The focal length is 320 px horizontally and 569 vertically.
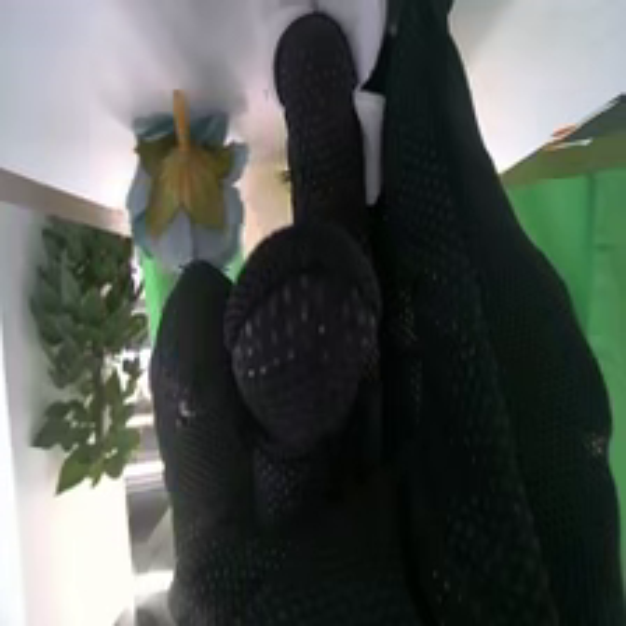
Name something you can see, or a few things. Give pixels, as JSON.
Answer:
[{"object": "light blue bloom", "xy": [185, 183]}]

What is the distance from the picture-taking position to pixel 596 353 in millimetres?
1053

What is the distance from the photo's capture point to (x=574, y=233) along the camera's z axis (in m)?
1.101

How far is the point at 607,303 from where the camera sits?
1.055m

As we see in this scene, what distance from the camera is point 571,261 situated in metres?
1.101

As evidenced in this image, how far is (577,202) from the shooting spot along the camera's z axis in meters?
1.100

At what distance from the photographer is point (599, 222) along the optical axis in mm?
1100
